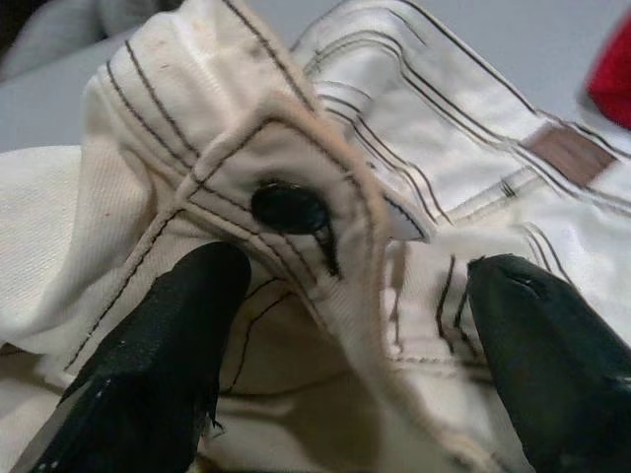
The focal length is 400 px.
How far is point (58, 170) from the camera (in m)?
0.113
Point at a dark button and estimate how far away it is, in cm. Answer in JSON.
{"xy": [288, 208], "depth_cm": 7.9}
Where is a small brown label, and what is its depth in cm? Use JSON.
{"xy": [568, 153], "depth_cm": 19.3}
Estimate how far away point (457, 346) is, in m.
0.103
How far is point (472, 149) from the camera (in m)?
0.206
